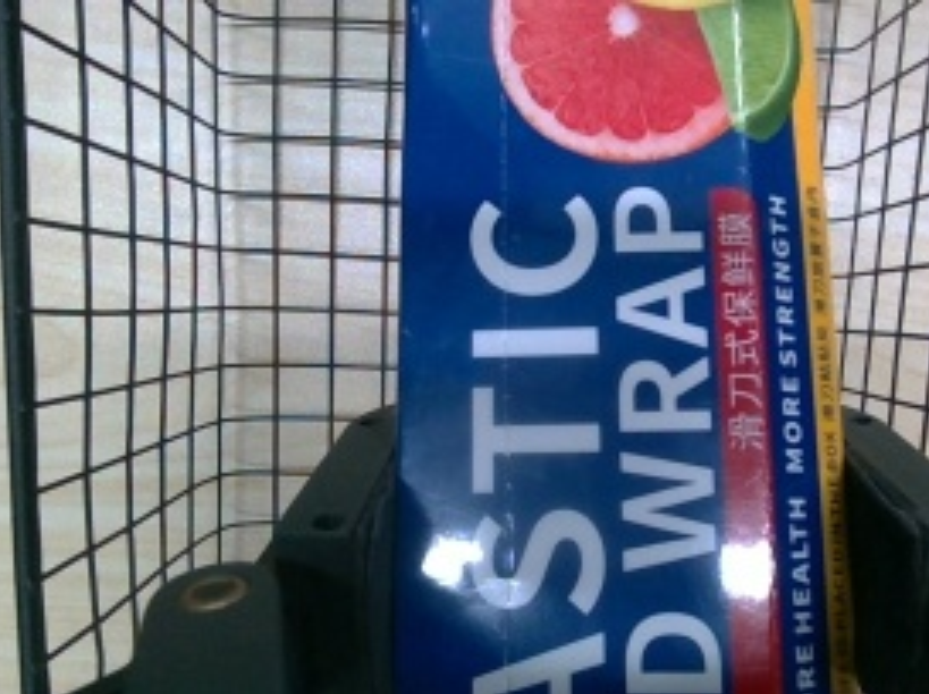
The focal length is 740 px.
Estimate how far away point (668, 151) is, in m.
0.075
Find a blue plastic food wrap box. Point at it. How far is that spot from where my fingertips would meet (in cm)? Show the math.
Where the fingertips would meet: pixel (601, 457), depth ≈ 11.4 cm
Blue plastic food wrap box: pixel (607, 423), depth ≈ 7.1 cm
Ahead = object depth − fingertip depth = 7.1 − 11.4 = -4.3 cm
Right of the fingertips ≈ -0.3 cm
Down from the fingertips ≈ -0.6 cm
Total distance = √(ahead² + right² + down²) = √((-4.3)² + (-0.3)² + (-0.6)²) = 4.4 cm
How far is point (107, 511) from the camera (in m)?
0.179
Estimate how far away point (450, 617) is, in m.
0.070
